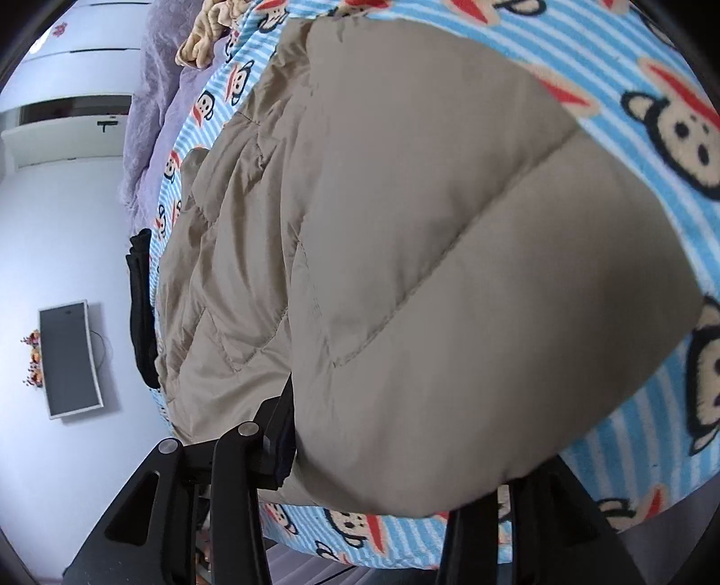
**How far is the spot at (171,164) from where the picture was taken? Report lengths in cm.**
Around 40.3 centimetres

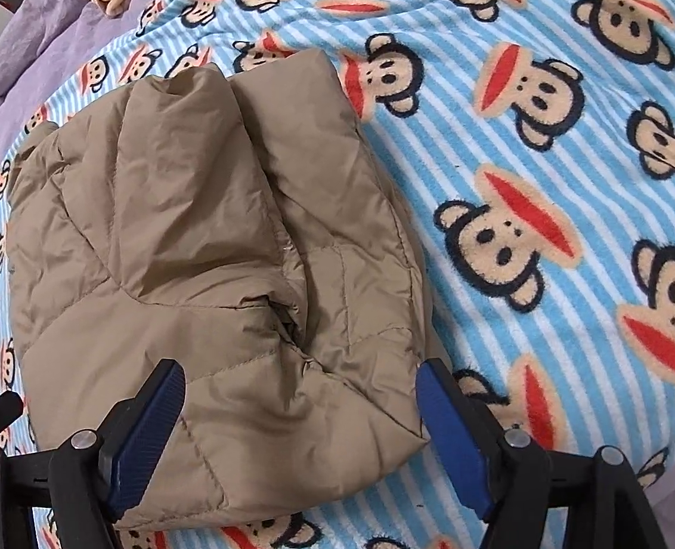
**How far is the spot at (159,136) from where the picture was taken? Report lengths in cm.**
Around 15.6 centimetres

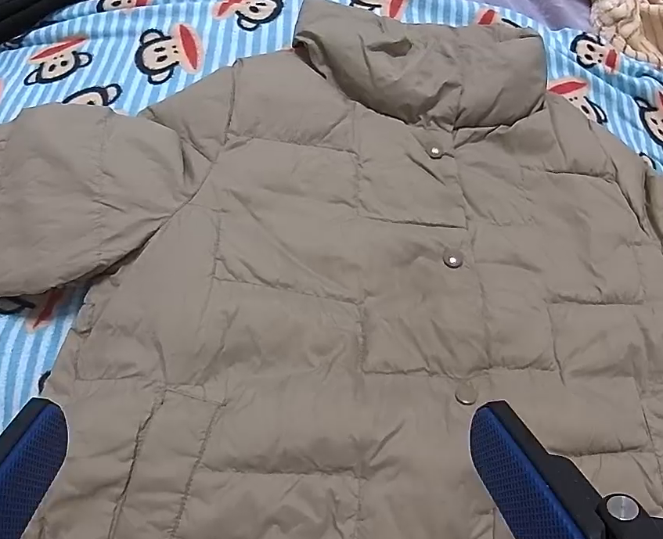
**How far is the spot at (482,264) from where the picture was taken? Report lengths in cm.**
Around 35.0 centimetres

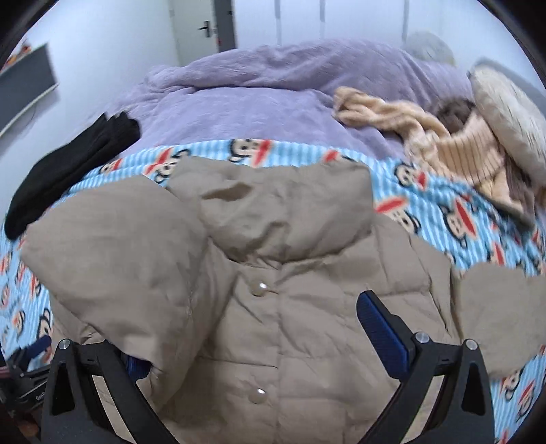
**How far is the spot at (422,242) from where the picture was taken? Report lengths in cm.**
Around 23.7 centimetres

